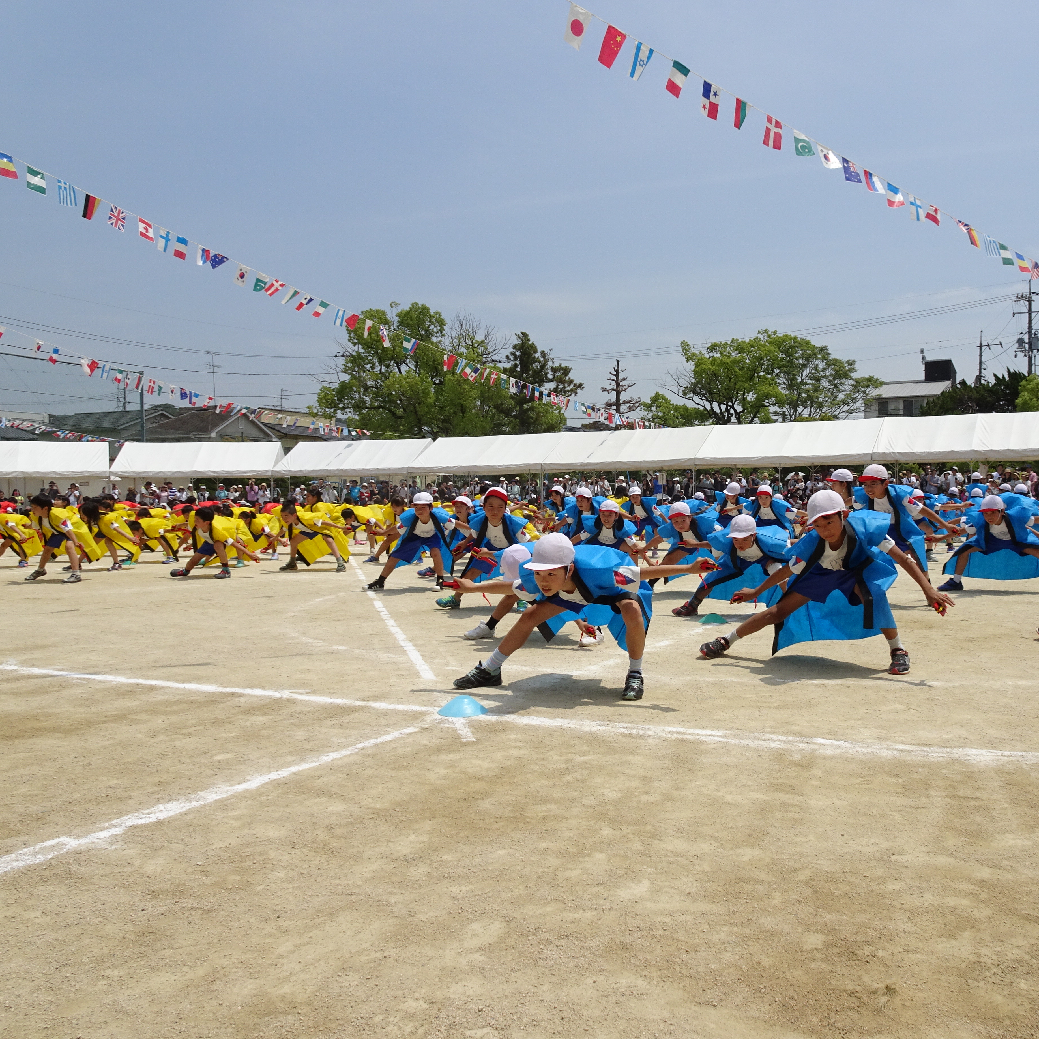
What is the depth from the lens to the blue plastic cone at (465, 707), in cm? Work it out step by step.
Edges: (437, 711), (487, 711)
True size across the line of sight ≈ 34.4 cm
Size in the image = 487 - 437 = 50 px
Focal length ≈ 920 px
Depth = focal length · true size / size in the image = 920 · 34.4 / 50 = 633.0 cm
